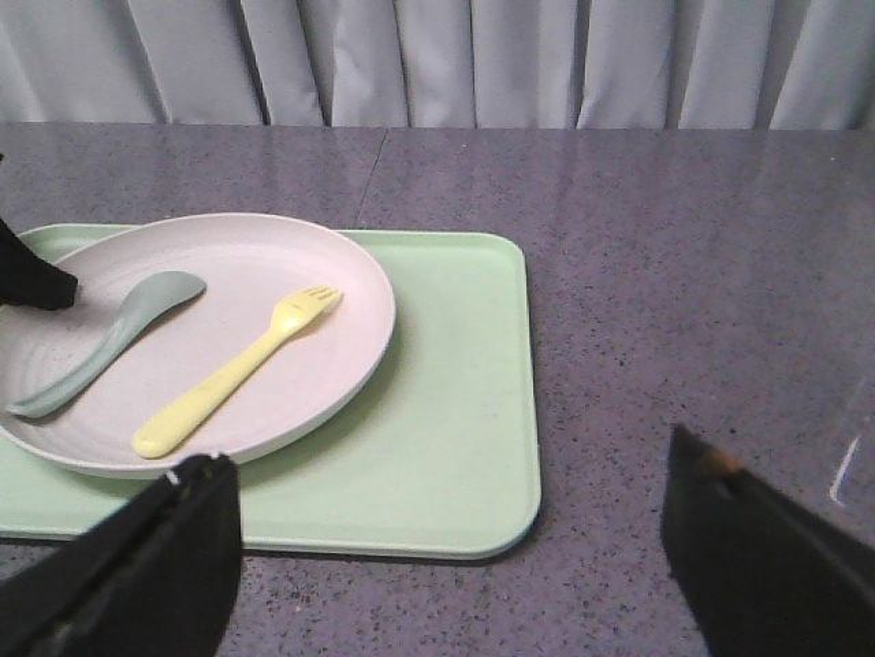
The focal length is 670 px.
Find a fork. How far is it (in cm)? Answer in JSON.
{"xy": [174, 423], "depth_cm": 35.7}
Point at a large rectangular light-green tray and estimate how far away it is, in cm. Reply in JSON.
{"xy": [424, 468], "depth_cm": 33.3}
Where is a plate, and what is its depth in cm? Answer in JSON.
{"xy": [253, 259], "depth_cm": 47.0}
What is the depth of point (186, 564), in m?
0.096
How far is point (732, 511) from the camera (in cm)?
9.1
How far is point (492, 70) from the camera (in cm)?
66.1
